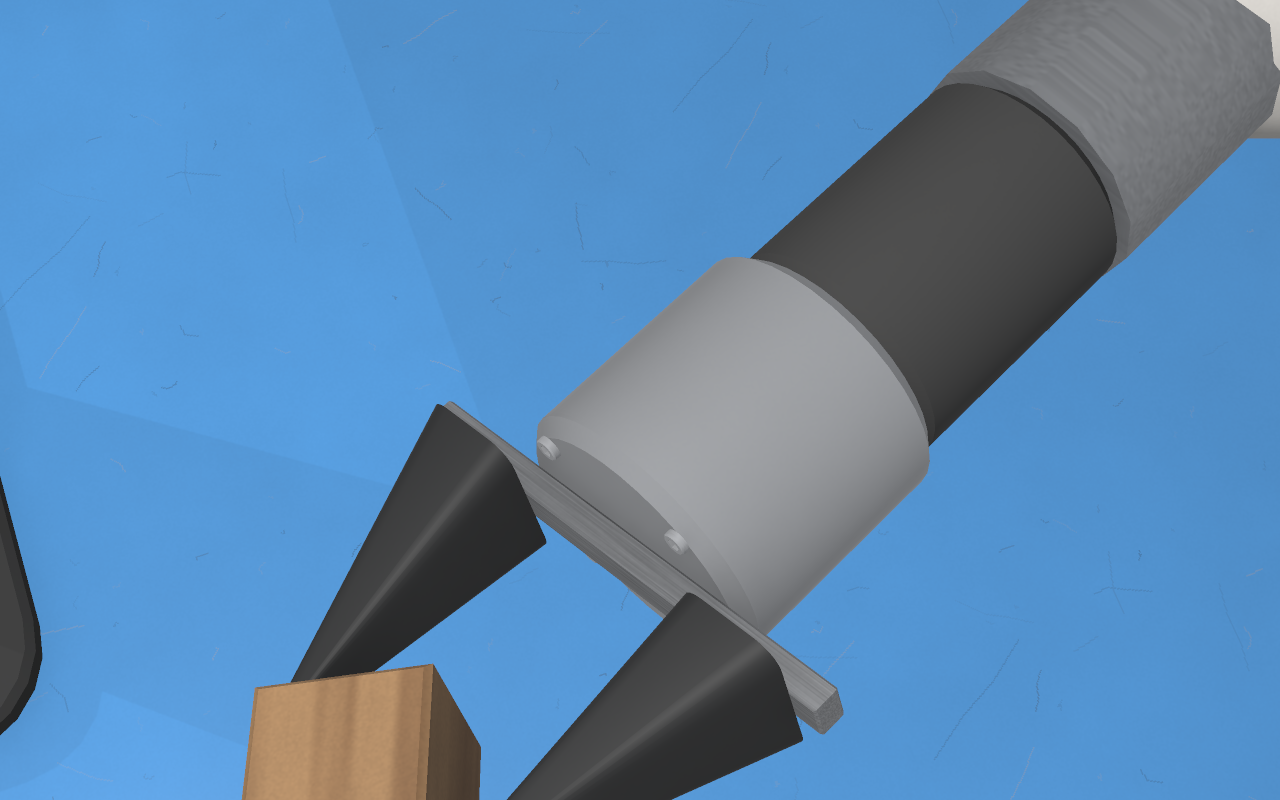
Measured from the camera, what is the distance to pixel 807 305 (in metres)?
0.367

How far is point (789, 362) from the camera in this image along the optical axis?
36.3cm

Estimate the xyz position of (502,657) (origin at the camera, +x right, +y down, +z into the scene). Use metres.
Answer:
(-0.033, 0.063, 0.496)

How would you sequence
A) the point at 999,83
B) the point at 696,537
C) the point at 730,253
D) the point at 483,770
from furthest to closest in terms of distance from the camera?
the point at 730,253, the point at 483,770, the point at 999,83, the point at 696,537

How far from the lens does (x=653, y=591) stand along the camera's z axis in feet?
1.202

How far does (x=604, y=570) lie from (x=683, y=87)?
13.9 centimetres

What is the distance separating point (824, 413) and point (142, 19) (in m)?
0.287

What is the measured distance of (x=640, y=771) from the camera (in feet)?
1.125

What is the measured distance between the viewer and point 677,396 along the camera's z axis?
360 mm

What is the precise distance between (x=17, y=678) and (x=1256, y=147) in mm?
347

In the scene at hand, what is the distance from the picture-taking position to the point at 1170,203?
0.407 meters

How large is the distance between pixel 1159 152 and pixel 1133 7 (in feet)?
0.096

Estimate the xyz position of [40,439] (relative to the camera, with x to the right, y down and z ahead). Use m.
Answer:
(-0.152, 0.010, 0.518)

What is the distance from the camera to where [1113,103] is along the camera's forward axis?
1.285ft

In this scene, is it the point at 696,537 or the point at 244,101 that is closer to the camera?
the point at 696,537

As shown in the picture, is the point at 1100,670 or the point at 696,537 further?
the point at 1100,670

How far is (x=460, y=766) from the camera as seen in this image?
0.360 meters

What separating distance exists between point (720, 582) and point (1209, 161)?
0.139 metres

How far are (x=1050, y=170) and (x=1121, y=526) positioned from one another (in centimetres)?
15.0

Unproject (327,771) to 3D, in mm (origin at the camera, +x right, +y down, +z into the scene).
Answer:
(-52, 62, 343)

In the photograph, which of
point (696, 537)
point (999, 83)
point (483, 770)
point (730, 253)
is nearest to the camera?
point (696, 537)

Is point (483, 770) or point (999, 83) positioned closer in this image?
point (999, 83)

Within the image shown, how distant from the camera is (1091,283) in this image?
0.403m
